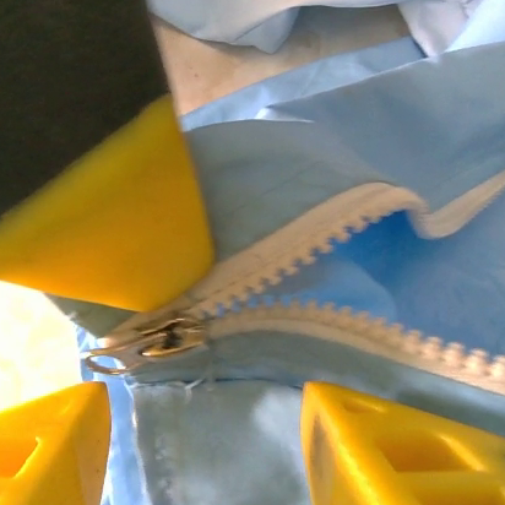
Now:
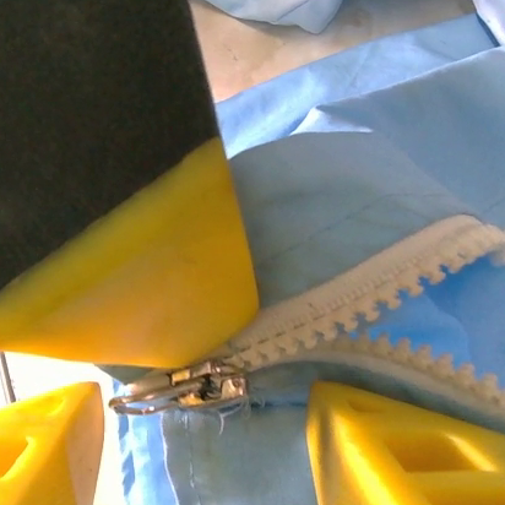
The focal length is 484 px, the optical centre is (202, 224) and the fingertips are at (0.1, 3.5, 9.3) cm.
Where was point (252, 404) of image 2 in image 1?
[217, 378]
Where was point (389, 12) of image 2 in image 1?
[335, 35]
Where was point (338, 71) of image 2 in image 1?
[290, 86]
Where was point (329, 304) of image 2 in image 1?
[273, 254]
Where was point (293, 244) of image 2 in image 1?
[241, 204]
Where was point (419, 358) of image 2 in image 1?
[357, 321]
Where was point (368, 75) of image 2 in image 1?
[317, 90]
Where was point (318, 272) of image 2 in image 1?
[263, 227]
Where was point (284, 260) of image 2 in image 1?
[234, 218]
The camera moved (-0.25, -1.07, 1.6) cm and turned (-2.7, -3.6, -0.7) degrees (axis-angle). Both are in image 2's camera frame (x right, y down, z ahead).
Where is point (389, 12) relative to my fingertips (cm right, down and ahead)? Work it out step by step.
In image 1: (335, 35)
Lens distortion: small
Without the rotation = (335, 35) rotated by (2.7, 3.6, 0.7) degrees = (374, 6)
Shift in x = 374 − 389 = -15 px
Pixels from centre = 374 − 202 = 172 px
Depth = (focal length × move right − pixels from centre × move ahead) ÷ shift = (484 × (-0.25) − 172 × 1.6) ÷ (-15) = (-121 − 275.2) ÷ (-15) = -396.2 ÷ (-15) = 26.4 cm
Right of the camera ≈ 10.3 cm
Down from the camera ≈ -11.7 cm
Offset = (right, down, depth) − fingertips = (10.3, -11.7, 26.4) − (0.1, 3.5, 9.3) = (10.2, -15.2, 17.1) cm
Is that point where the fingertips would close? no
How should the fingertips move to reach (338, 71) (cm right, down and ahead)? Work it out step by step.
In image 1: (290, 86)
Lens distortion: small
Without the rotation = (290, 86) rotated by (2.7, 3.6, 0.7) degrees = (325, 60)
Shift in x = 325 − 338 = -13 px
Pixels from centre = 325 − 202 = 123 px
Depth = (focal length × move right − pixels from centre × move ahead) ÷ shift = (484 × (-0.25) − 123 × 1.6) ÷ (-13) = (-121 − 196.8) ÷ (-13) = -317.8 ÷ (-13) = 24.4 cm
Right of the camera = (x − centre x) × depth ÷ focal length = (338 − 202) × 24.4 ÷ 484 = 6.9 cm
Down from the camera = (y − centre y) × depth ÷ focal length = (71 − 224) × 24.4 ÷ 484 = -7.7 cm
Offset = (right, down, depth) − fingertips = (6.9, -7.7, 24.4) − (0.1, 3.5, 9.3) = (6.8, -11.2, 15.1) cm
Is that point where the fingertips would close? no
